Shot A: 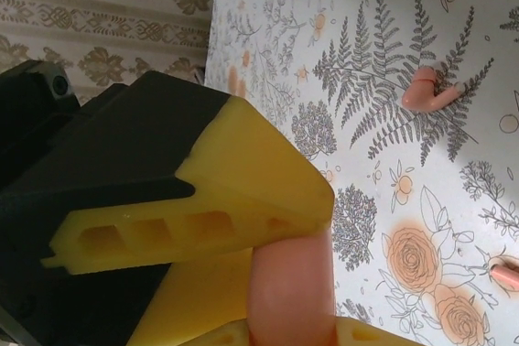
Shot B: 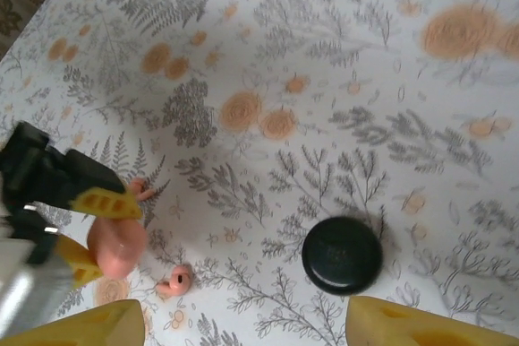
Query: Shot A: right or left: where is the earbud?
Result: right
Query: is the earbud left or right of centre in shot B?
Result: left
